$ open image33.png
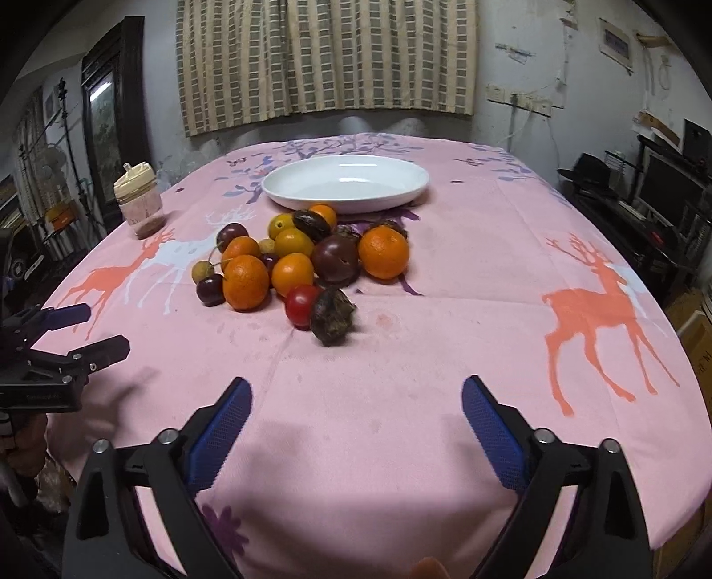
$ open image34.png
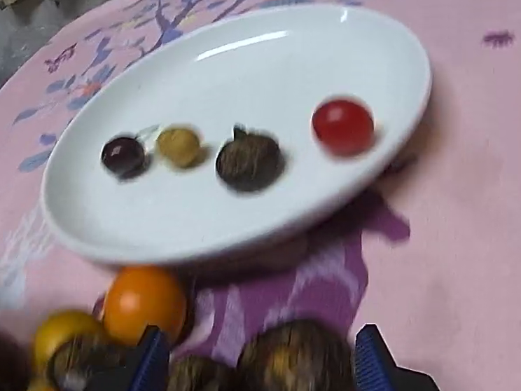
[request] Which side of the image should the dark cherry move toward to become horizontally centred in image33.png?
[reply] Right.
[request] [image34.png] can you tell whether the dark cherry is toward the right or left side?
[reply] Left.
